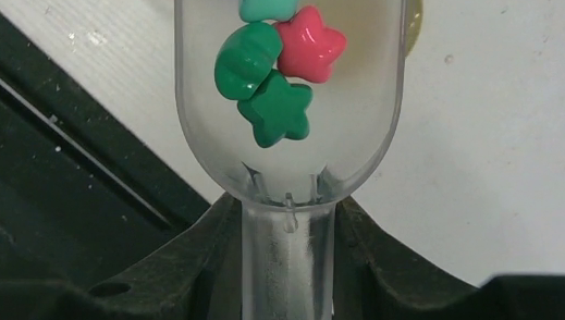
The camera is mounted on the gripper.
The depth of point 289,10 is 10.5 cm.
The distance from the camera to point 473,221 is 34.3 cm.
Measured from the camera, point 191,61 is 11.4 cm away.
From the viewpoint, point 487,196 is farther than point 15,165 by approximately 6.1 cm.
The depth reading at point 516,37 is 29.8 cm.
